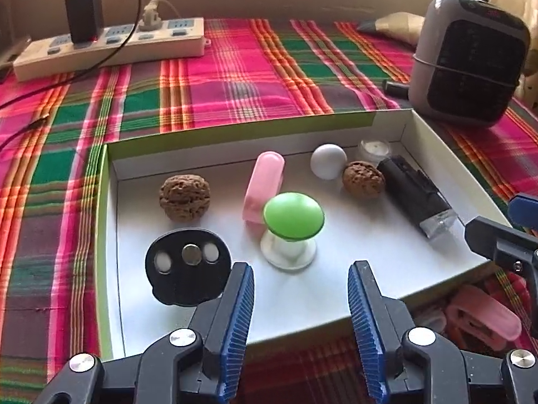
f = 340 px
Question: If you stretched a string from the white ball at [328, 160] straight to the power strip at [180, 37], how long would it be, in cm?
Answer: About 25 cm, straight-line.

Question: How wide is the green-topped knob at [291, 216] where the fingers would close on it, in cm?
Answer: Maybe 3 cm.

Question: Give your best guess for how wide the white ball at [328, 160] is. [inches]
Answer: Close to 1 in.

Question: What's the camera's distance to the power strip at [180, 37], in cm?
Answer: 36 cm or so.

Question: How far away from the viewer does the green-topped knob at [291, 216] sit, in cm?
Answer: Roughly 18 cm from the viewpoint.

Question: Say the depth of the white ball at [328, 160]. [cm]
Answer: Approximately 24 cm.

